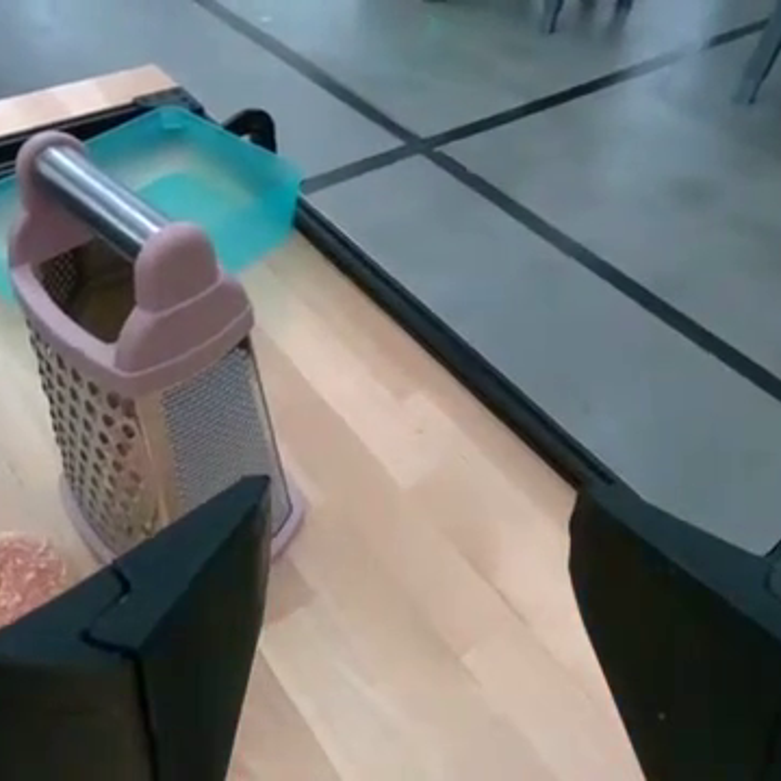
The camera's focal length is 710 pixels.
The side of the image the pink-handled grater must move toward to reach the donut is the left.
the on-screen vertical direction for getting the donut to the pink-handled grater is up
